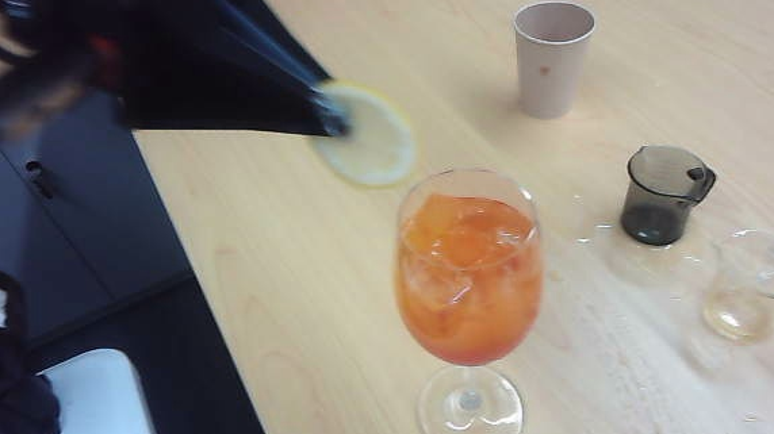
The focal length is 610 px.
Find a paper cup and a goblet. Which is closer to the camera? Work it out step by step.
Paper cup: pixel (551, 57), depth ≈ 57.0 cm
Goblet: pixel (468, 279), depth ≈ 28.1 cm
Compare the depths: 28.1 < 57.0
Answer: goblet
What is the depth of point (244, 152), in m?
0.646
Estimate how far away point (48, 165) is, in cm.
120.6
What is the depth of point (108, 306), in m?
1.503
